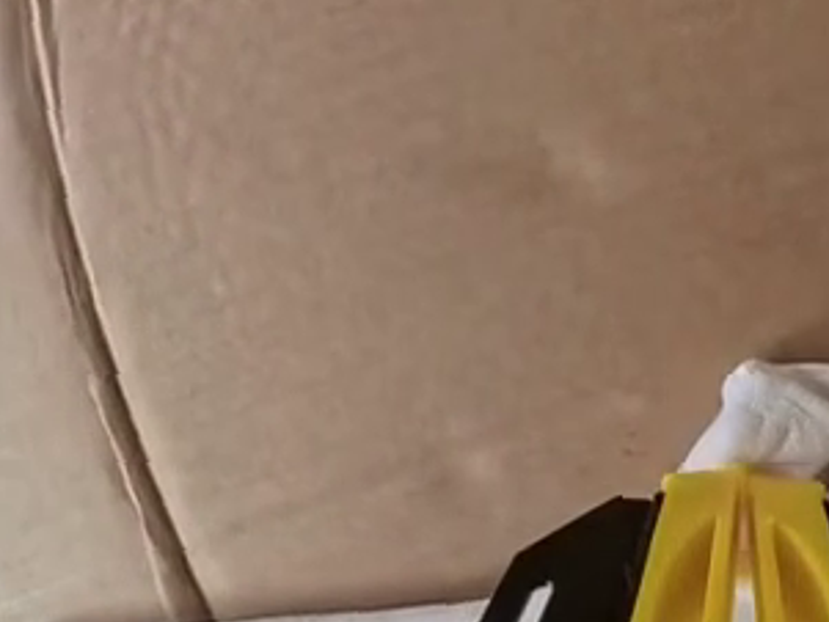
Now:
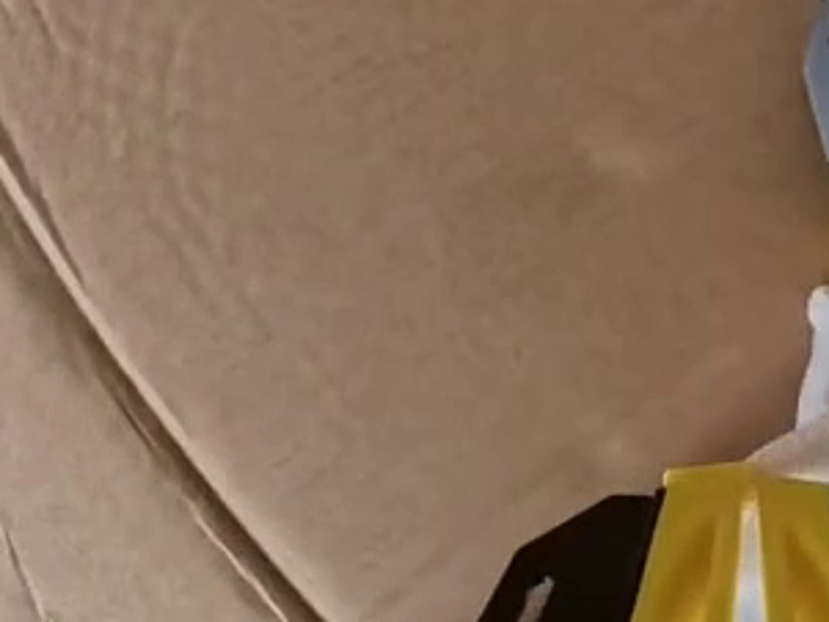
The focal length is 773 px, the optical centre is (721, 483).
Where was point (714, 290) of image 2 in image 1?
[636, 333]
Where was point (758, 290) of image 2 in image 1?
[685, 346]
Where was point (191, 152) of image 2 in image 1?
[185, 49]
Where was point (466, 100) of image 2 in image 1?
[442, 63]
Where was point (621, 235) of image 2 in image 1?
[553, 245]
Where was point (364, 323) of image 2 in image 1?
[280, 258]
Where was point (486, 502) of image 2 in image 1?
[340, 471]
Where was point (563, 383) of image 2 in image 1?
[447, 380]
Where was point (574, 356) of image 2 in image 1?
[466, 356]
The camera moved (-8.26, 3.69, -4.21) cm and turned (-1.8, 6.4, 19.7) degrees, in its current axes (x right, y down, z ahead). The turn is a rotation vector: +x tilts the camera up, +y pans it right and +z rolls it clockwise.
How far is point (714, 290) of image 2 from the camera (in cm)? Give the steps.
In image 1: (636, 333)
Lens distortion: small
Without the rotation = (636, 333) rotated by (1.8, -6.4, -19.7) degrees = (496, 358)
Parallax in x = 496 − 714 = -218 px
Pixels from centre = 496 − 721 = -225 px
Depth = (focal length × move right − pixels from centre × move ahead) ÷ parallax = (773 × (-8.26) − (-225) × (-4.21)) ÷ (-218) = (-6384.98 − 947.25) ÷ (-218) = -7332.23 ÷ (-218) = 33.6 cm
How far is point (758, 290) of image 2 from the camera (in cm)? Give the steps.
In image 1: (685, 346)
Lens distortion: small
Without the rotation = (685, 346) rotated by (1.8, -6.4, -19.7) degrees = (549, 355)
Parallax in x = 549 − 758 = -209 px
Pixels from centre = 549 − 721 = -172 px
Depth = (focal length × move right − pixels from centre × move ahead) ÷ parallax = (773 × (-8.26) − (-172) × (-4.21)) ÷ (-209) = (-6384.98 − 724.12) ÷ (-209) = -7109.1 ÷ (-209) = 34.0 cm
